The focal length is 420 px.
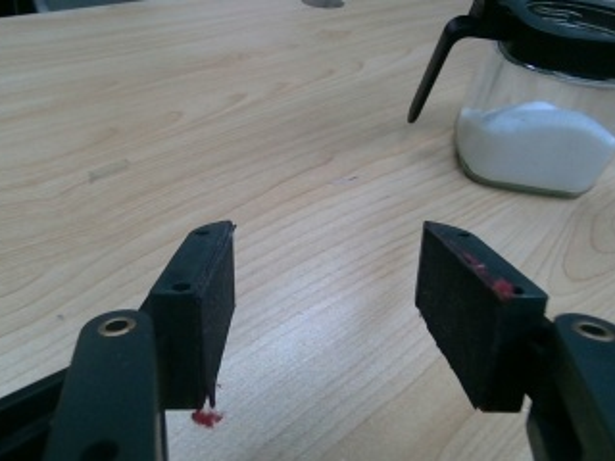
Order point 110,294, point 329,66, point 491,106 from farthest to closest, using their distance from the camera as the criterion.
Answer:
point 329,66 → point 491,106 → point 110,294

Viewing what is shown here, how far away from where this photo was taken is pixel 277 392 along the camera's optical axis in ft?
0.455

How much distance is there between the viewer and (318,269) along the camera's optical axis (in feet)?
0.591

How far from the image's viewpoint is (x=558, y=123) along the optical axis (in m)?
0.207

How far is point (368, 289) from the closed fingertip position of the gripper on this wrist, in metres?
0.067

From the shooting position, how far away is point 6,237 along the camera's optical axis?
0.575 ft

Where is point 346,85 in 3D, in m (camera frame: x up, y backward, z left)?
(0.110, -0.318, -0.029)

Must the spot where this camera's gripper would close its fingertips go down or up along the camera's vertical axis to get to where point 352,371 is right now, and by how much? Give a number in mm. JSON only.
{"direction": "down", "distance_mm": 42}

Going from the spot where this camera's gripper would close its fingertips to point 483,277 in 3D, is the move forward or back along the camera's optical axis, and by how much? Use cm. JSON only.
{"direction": "back", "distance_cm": 3.6}

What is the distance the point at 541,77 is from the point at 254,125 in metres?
0.156

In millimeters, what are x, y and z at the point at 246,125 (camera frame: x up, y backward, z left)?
(66, -262, 39)

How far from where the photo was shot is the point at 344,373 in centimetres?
14.6

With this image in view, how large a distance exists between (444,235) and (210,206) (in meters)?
0.135

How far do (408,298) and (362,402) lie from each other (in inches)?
1.99

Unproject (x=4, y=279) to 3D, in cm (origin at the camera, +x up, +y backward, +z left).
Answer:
(-2.0, -16.0, 12.1)

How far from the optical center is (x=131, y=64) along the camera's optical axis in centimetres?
31.2

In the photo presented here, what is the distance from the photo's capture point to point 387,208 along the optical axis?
21.5 cm

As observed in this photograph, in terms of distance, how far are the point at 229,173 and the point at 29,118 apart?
0.441 ft

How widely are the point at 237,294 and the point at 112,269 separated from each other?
0.176 feet

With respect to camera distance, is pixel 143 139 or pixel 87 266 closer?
pixel 87 266

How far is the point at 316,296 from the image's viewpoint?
17.0cm

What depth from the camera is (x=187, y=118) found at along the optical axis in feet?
0.861

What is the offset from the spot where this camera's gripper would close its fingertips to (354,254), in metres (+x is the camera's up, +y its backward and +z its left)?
(-0.003, -0.076, -0.017)

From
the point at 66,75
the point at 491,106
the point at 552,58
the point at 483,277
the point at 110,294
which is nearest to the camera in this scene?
the point at 483,277

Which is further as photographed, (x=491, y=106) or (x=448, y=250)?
(x=491, y=106)

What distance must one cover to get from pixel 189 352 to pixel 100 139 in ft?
0.679

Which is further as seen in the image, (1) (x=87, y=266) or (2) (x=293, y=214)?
(2) (x=293, y=214)
